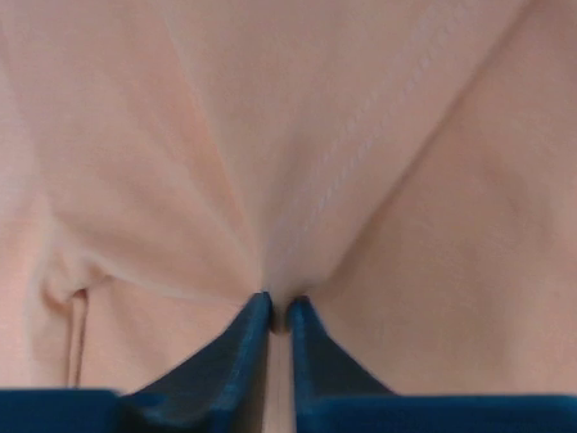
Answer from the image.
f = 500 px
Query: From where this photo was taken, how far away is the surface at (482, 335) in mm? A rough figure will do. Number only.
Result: 155
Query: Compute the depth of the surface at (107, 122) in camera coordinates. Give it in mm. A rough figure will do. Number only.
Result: 164
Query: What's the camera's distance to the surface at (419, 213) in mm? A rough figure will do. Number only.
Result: 152
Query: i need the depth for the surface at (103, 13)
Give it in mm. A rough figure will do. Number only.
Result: 158
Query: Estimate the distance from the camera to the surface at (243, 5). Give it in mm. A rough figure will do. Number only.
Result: 150
